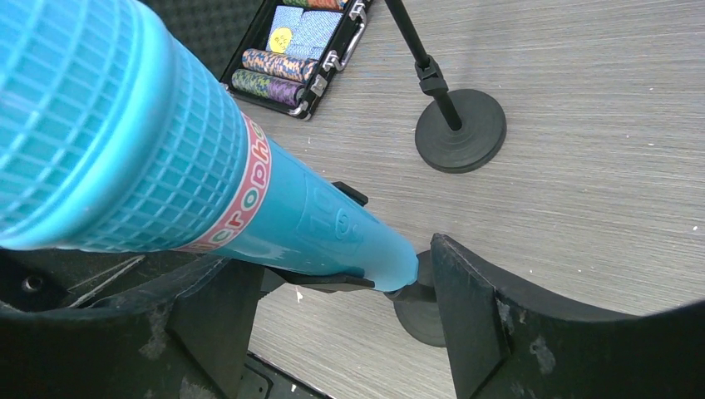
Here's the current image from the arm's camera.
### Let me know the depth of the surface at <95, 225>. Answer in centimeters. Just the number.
5.9

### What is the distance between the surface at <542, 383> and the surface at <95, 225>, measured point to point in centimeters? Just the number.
8.2

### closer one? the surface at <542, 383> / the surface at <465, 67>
surface at <542, 383>

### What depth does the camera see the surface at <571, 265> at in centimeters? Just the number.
36.6

